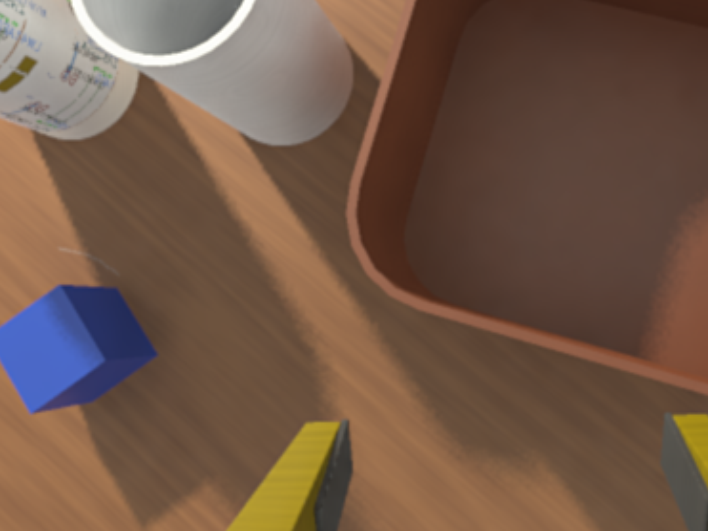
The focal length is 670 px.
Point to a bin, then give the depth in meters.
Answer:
(670,140), 0.272 meters

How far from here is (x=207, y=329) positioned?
327 mm

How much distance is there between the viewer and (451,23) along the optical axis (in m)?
0.28

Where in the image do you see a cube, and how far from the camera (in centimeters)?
[71,346], 30.1 centimeters

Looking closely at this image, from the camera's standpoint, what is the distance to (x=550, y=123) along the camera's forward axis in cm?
28.7

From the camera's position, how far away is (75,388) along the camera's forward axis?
30.7 centimetres

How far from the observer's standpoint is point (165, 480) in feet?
1.07

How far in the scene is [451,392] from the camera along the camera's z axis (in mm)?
294

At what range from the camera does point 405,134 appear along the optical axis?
262 mm

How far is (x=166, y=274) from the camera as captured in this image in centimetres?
33.5
